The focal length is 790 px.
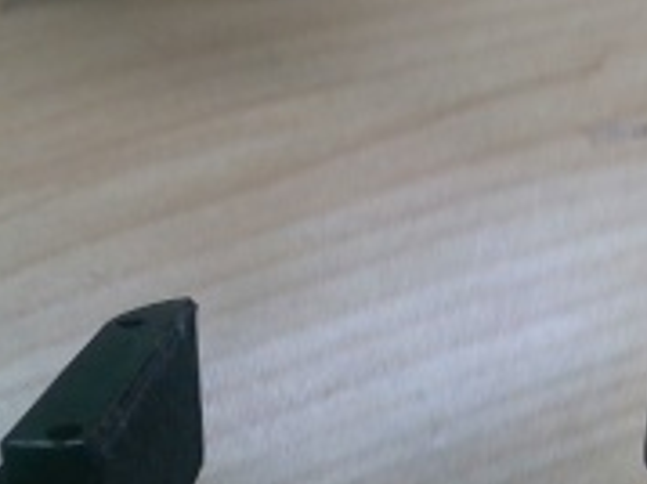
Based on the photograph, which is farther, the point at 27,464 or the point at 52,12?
the point at 52,12

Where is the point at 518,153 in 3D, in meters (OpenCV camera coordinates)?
(0.040, -0.018, 0.163)

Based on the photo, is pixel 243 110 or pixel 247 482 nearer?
pixel 247 482

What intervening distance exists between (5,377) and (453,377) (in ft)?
0.234

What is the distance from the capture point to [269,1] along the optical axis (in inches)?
7.14

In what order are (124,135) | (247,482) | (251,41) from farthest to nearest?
1. (251,41)
2. (124,135)
3. (247,482)

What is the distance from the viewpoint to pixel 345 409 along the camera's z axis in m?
0.124

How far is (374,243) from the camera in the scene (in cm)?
14.5

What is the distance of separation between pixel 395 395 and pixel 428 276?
25mm

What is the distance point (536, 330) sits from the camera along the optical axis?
0.452 ft

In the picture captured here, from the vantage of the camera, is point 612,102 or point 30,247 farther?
point 612,102

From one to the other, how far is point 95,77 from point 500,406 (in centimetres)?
10.1

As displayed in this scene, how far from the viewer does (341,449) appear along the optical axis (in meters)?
0.120

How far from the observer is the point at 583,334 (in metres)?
0.139

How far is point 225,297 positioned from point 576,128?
0.284ft

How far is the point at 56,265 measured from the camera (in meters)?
0.134

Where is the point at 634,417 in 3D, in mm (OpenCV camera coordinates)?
(53, 30, 130)

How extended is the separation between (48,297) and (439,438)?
0.068m

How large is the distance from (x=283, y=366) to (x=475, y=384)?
3.2 cm

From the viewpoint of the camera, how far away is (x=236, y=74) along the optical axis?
0.166 metres

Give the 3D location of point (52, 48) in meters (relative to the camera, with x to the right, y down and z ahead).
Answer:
(-0.054, -0.038, 0.164)

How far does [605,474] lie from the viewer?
12.3 cm

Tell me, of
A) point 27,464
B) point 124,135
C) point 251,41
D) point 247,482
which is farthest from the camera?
point 251,41
